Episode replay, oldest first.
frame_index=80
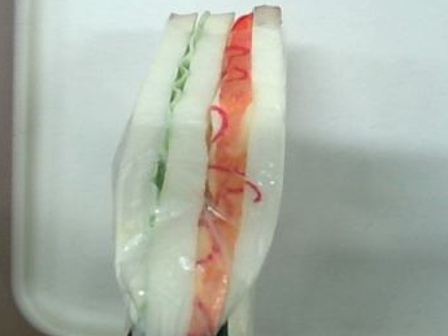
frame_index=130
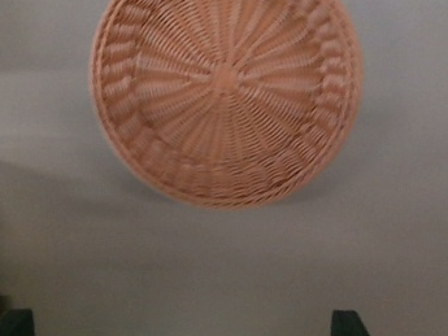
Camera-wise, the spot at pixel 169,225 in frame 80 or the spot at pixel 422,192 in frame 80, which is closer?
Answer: The spot at pixel 169,225 in frame 80.
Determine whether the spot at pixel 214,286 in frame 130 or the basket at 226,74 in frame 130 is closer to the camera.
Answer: The basket at 226,74 in frame 130.
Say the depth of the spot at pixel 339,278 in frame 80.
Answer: 288 millimeters.
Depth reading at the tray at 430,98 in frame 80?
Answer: 264 millimeters.
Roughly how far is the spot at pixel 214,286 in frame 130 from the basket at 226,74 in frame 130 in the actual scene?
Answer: 289 millimeters.
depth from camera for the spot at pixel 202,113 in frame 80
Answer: 153 millimeters.
